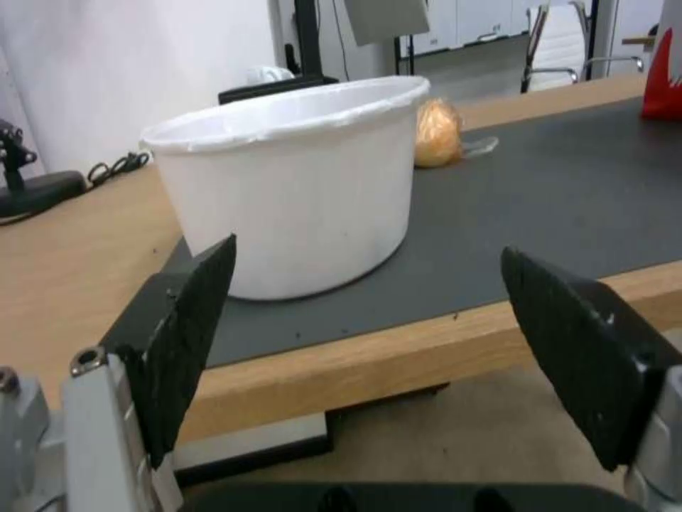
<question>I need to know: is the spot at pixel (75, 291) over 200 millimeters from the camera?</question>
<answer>yes</answer>
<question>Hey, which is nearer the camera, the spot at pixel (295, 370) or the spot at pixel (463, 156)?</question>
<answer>the spot at pixel (295, 370)</answer>
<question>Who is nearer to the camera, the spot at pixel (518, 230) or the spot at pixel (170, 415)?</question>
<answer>the spot at pixel (170, 415)</answer>
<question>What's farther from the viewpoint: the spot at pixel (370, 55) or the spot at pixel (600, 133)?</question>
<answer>the spot at pixel (370, 55)</answer>
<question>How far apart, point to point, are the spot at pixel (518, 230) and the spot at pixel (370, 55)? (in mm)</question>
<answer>2921 millimeters</answer>
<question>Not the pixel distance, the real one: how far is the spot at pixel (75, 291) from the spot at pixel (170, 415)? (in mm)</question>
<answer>313 millimeters</answer>
